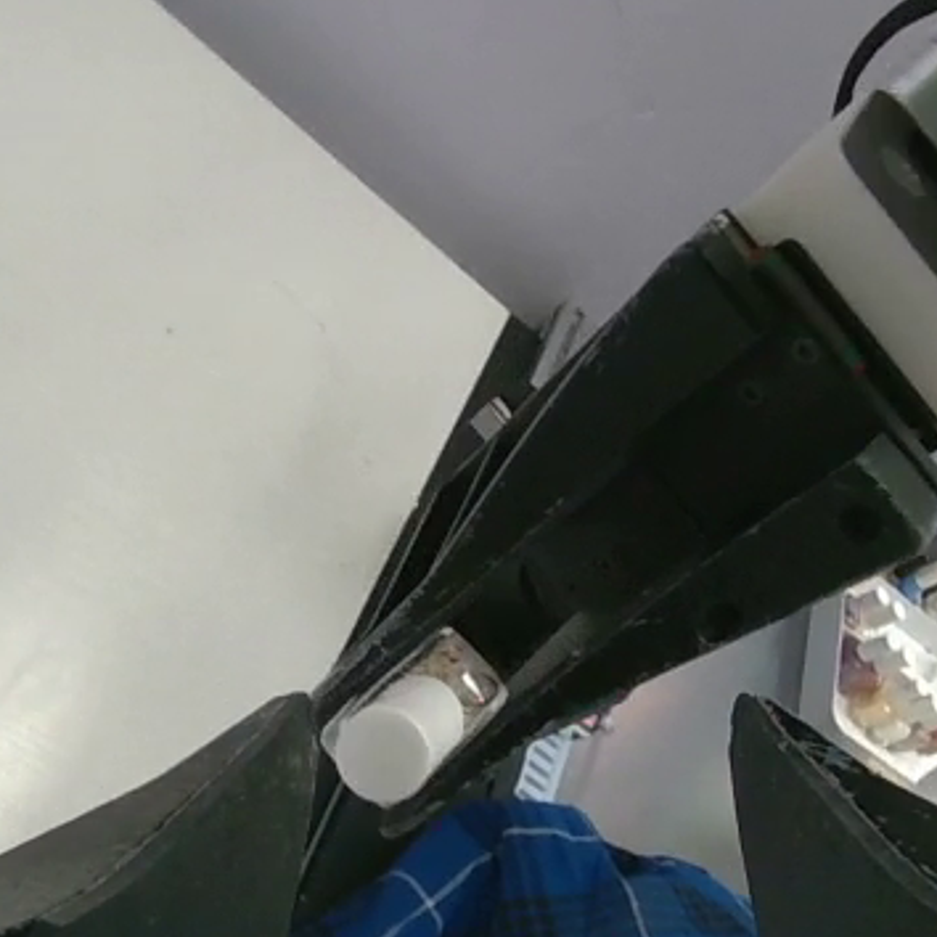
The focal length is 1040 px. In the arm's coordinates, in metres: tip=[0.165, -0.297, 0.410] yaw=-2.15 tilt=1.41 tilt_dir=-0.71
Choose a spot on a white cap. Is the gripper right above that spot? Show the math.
White cap: pixel (387, 747)
Where the gripper would land: (420, 758)
Error right in the image ~ -0.006 m
Error up in the image ~ 0.001 m
Image right, in the arm's axes = (cos(yaw), sin(yaw)) = (cos(-2.15), sin(-2.15)) = (-0.547, -0.837)
Image up, in the arm's axes = (-sin(yaw), cos(yaw)) = (0.837, -0.547)
Move = error right * image right + error up * image up = -0.006 * (-0.547, -0.837) + 0.001 * (0.837, -0.547) = (0.004, 0.004) m
New position = tip + move = (0.165, -0.297) + (0.004, 0.004) = (0.169, -0.293) m
Distance to move = sqrt(0.004**2 + 0.004**2) = 0.006 m
Lined up (within 0.02 m)? 0.006 < 0.02, so yes
